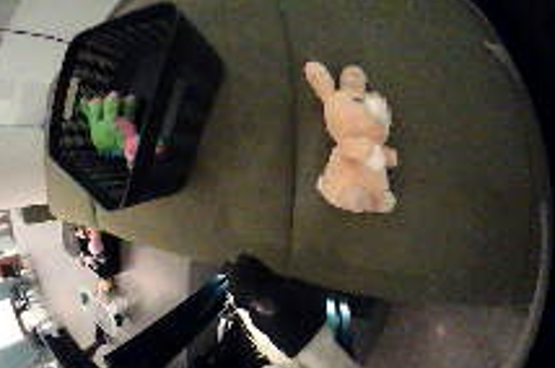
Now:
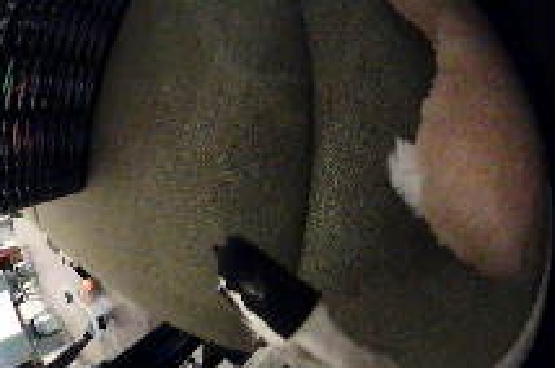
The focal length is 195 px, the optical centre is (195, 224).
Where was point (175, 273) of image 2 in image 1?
[239, 229]
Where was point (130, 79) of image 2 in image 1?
[220, 141]
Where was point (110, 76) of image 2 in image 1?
[206, 136]
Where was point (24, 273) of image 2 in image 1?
[27, 281]
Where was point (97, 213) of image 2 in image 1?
[189, 205]
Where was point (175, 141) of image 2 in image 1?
[244, 173]
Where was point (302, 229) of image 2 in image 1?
[291, 204]
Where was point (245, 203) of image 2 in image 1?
[272, 197]
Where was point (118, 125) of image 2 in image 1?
[212, 162]
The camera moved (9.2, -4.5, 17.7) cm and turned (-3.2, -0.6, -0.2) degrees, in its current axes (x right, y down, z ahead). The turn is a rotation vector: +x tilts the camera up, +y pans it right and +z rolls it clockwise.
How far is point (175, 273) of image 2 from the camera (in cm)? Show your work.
Same point in image 1: (239, 229)
Lens distortion: small
Without the rotation = (239, 229) rotated by (3.2, 0.6, 0.2) degrees = (241, 218)
Disparity in x = 241 - 175 = 66 px
Pixels from centre = 241 - 195 = 46 px
Depth = (focal length × move right - pixels from centre × move ahead) / disparity = (195 × 9.2 - 46 × 17.7) / 66 = (1794 - 814.2) / 66 = 979.8 / 66 = 14.8 cm
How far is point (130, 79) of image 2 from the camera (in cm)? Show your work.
Same point in image 1: (220, 141)
Lens distortion: too large to triangulate
Depth ≈ 11.8 cm
